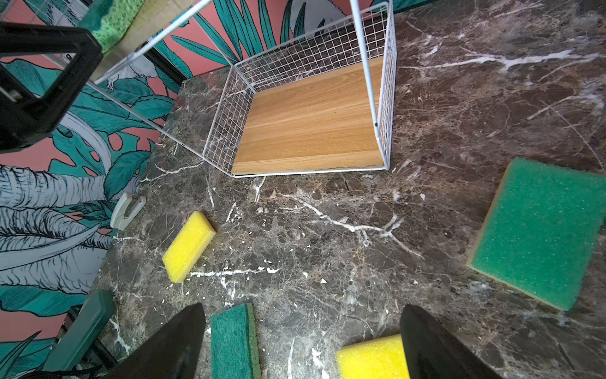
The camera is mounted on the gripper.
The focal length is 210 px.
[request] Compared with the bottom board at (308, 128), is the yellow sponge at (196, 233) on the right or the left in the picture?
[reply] Left
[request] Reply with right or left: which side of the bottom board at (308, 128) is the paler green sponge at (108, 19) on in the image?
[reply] Left
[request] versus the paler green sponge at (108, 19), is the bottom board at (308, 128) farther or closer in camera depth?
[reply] Farther
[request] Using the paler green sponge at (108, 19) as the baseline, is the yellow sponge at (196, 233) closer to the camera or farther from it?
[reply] Farther
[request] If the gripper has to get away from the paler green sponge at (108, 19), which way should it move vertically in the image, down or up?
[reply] Down
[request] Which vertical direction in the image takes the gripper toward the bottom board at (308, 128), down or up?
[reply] Up
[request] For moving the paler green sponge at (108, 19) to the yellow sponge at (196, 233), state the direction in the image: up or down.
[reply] Down
